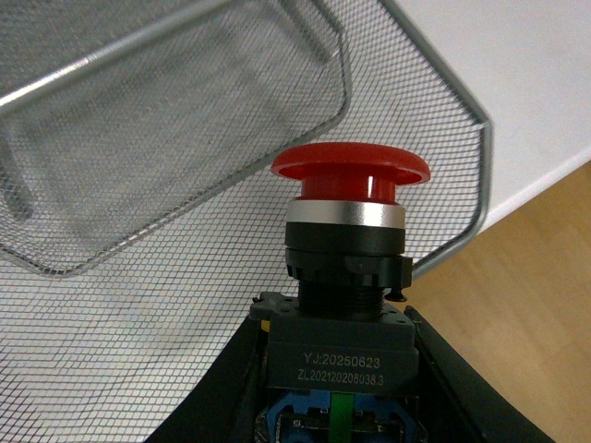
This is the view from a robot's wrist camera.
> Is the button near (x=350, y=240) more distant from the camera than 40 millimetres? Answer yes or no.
yes
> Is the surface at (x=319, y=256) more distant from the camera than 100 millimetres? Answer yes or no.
no
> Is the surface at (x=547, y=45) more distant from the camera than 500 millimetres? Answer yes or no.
no
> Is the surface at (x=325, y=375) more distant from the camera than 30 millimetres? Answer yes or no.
yes
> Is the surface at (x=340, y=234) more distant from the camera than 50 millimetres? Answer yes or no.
yes
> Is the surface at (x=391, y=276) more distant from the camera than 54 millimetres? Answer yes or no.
yes
